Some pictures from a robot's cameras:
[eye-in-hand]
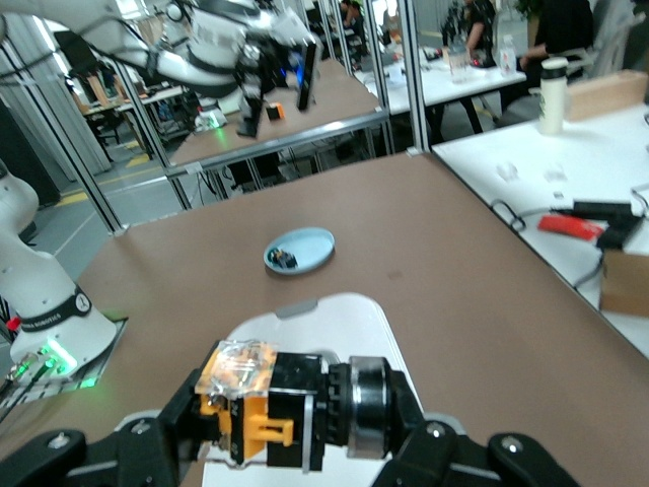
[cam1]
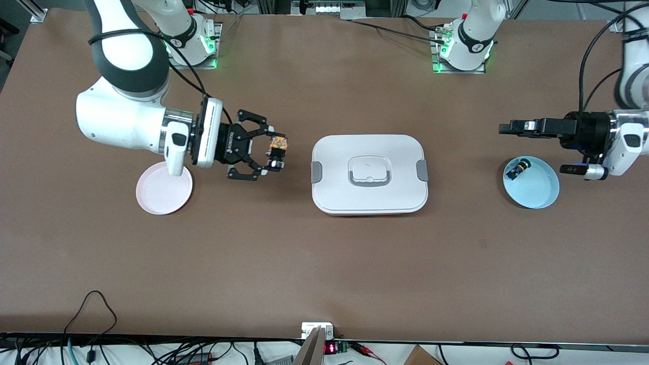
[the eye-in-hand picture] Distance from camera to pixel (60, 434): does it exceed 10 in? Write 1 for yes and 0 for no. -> 0
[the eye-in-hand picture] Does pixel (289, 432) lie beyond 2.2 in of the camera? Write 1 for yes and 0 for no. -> 1
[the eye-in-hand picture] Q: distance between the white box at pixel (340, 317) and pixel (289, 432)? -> Around 16.3 in.
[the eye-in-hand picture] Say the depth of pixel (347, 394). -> About 5.1 in from the camera.
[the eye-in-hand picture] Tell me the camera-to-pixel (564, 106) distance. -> I'd say 50.9 in.
